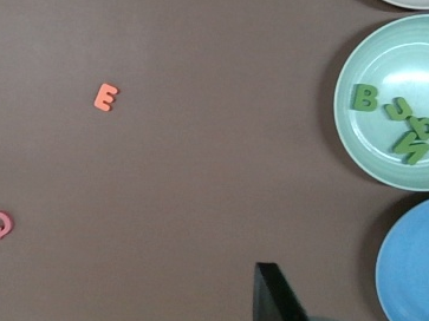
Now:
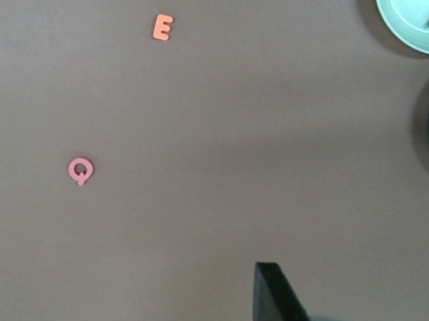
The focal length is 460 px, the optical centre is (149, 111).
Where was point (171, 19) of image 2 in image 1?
[116, 91]
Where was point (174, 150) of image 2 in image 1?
[96, 225]
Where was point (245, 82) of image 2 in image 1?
[182, 170]
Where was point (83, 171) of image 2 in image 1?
[1, 226]
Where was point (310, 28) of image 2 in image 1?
[260, 128]
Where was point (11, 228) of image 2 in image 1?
out of view
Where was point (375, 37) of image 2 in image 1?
[331, 151]
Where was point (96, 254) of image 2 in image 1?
[0, 313]
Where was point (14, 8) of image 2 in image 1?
out of view
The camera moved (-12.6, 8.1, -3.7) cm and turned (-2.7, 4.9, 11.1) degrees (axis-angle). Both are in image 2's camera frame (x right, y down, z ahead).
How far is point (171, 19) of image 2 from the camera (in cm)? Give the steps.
Match in image 1: (116, 91)
Lens distortion: small
With the camera's turn undone = (116, 91) rotated by (2.7, -4.9, -11.1) degrees = (71, 80)
Shift in x = 71 − 171 = -100 px
Pixels from centre = 71 − 149 = -78 px
Depth = (focal length × move right − pixels from centre × move ahead) / shift = (460 × (-12.6) − (-78) × (-3.7)) / (-100) = (-5796 − 288.6) / (-100) = -6084.6 / (-100) = 60.8 cm
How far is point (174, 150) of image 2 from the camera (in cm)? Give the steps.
Match in image 1: (96, 225)
Lens distortion: small
With the camera's turn undone = (96, 225) rotated by (2.7, -4.9, -11.1) degrees = (78, 215)
Shift in x = 78 − 174 = -96 px
Pixels from centre = 78 − 149 = -71 px
Depth = (focal length × move right − pixels from centre × move ahead) / shift = (460 × (-12.6) − (-71) × (-3.7)) / (-96) = (-5796 − 262.7) / (-96) = -6058.7 / (-96) = 63.1 cm
